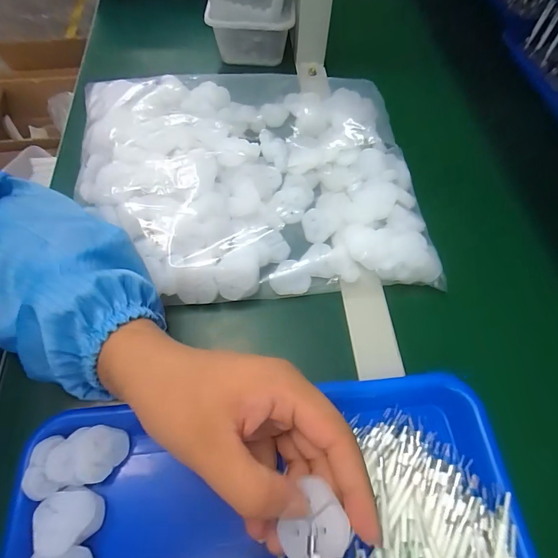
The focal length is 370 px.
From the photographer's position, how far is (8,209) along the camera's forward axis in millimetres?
282

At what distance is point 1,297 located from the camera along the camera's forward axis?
25.0cm

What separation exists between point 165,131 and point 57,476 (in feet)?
0.968

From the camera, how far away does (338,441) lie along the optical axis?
0.637 feet

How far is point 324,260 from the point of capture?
358 mm

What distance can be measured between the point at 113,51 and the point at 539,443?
3.331 ft

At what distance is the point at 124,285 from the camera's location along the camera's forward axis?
0.243 m

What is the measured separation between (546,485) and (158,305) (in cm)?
80.6

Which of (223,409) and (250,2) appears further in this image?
(250,2)

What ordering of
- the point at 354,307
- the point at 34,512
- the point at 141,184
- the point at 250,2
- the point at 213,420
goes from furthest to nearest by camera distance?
the point at 250,2 > the point at 354,307 > the point at 141,184 > the point at 34,512 > the point at 213,420

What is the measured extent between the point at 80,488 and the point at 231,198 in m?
0.263

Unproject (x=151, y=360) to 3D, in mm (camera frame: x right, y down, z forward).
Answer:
(-75, 47, 218)

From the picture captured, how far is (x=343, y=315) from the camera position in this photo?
0.356 m

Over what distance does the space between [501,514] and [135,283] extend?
28.6 centimetres

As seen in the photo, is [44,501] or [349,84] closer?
[44,501]

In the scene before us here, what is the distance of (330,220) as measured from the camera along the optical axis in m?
0.378

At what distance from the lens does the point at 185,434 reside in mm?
195

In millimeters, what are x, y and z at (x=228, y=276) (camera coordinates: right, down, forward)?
(-46, -4, 330)

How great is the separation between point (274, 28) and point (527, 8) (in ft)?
1.359

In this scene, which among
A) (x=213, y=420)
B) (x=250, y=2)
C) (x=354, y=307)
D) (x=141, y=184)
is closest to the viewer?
(x=213, y=420)

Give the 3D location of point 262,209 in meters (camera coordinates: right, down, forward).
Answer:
(-0.018, -0.071, 0.372)

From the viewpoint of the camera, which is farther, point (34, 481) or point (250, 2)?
point (250, 2)

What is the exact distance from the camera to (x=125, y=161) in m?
0.347
